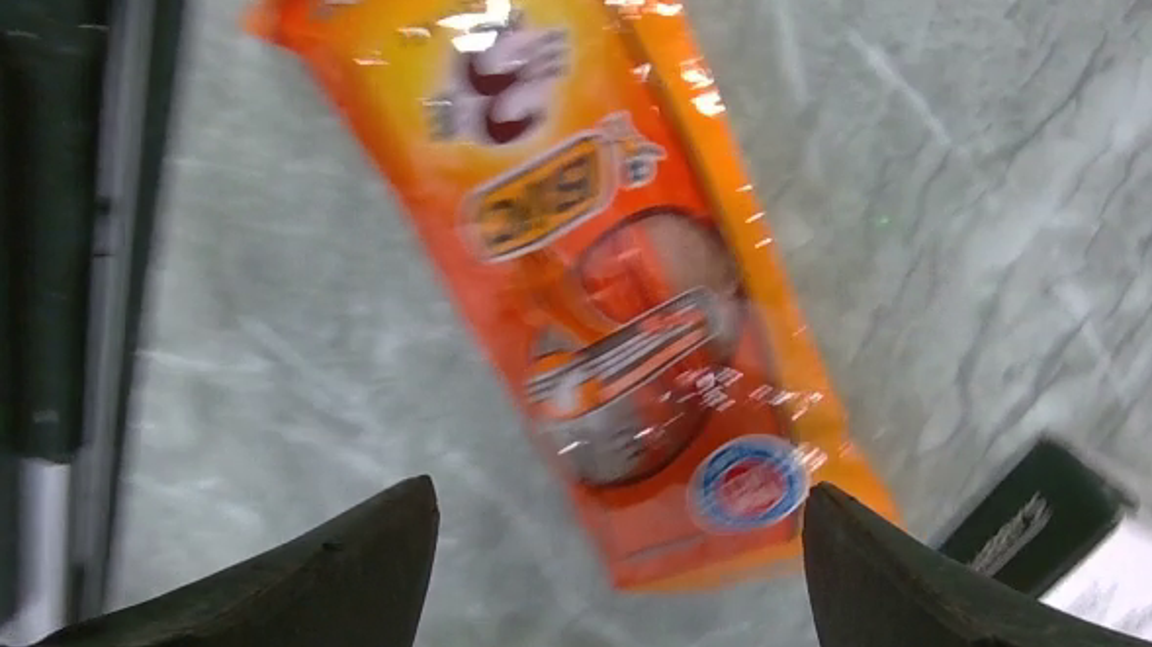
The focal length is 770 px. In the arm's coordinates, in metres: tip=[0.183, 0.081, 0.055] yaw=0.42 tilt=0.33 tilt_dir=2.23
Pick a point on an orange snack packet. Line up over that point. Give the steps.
Orange snack packet: at (519, 75)
Where the gripper would land: (625, 425)
Gap right in the image ≈ -0.019 m
Gap up in the image ≈ 0.071 m
Image right, in the arm's axes = (cos(yaw), sin(yaw)) = (cos(0.42), sin(0.42)) = (0.913, 0.408)
Image up, in the arm's axes = (-sin(yaw), cos(yaw)) = (-0.408, 0.913)
Move = gap right × image right + gap up × image up = -0.019 × (0.913, 0.408) + 0.071 × (-0.408, 0.913) = (-0.046, 0.057) m
Target = tip + move = (0.183, 0.081) + (-0.046, 0.057) = (0.137, 0.138) m
Length of the move = √((-0.046)² + 0.057²) = 0.073 m
Lined up already (within 0.02 m)? 0.073 ≥ 0.02, so no
